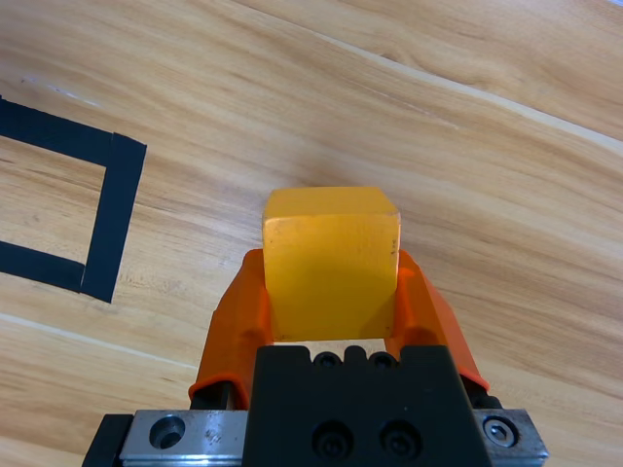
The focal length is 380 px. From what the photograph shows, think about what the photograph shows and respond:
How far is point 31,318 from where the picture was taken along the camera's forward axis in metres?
0.241

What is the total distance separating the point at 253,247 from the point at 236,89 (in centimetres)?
9.1

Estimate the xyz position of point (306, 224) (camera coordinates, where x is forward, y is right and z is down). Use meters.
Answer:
(0.106, -0.001, -0.005)

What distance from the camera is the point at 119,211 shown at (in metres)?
0.227

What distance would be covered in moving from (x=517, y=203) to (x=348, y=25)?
0.144 meters

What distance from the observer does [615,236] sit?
238 millimetres

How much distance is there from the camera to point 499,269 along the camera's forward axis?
0.241 m

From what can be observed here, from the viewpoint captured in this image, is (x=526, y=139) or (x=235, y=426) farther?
(x=526, y=139)

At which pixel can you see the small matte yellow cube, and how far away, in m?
[331,264], 0.110 m

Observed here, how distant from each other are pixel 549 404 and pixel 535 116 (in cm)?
19.6

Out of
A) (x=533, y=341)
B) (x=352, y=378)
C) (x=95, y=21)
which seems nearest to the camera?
(x=352, y=378)

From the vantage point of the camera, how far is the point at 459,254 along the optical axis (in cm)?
23.8

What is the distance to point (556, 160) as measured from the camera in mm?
225

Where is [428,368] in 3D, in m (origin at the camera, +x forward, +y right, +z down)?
(0.075, 0.023, 0.025)

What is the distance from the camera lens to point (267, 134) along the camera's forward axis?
0.716ft

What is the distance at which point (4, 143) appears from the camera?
0.709 feet

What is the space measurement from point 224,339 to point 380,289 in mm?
47
